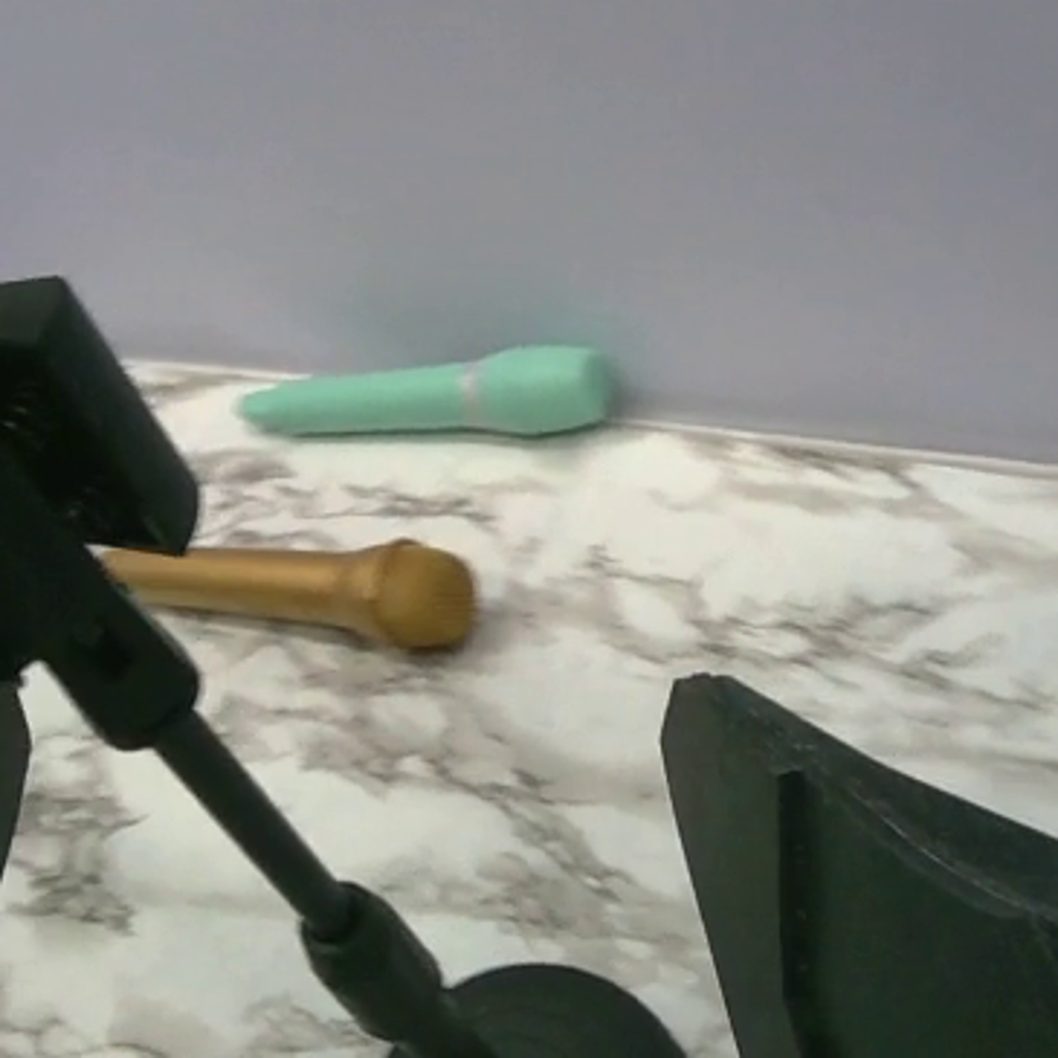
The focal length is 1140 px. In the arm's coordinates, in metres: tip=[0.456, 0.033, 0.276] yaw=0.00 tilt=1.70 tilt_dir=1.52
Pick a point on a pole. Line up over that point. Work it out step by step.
Pole: at (300, 868)
Spot straight below the gripper: below the image
Offset right in the image: about -0.046 m
Offset up in the image: about 0.037 m
Image right, in the arm's axes = (cos(yaw), sin(yaw)) = (cos(0.00), sin(0.00)) = (1.000, 0.000)
Image up, in the arm's axes = (-sin(yaw), cos(yaw)) = (0.000, 1.000)
Move = offset right * image right + offset up * image up = -0.046 * (1.000, 0.000) + 0.037 * (0.000, 1.000) = (-0.046, 0.037) m
New position = tip + move = (0.456, 0.033) + (-0.046, 0.037) = (0.410, 0.070) m
Distance to move = sqrt((-0.046)^2 + 0.037^2) = 0.059 m
Lined up before moving (within 0.02 m)? 0.059 >= 0.02, so no
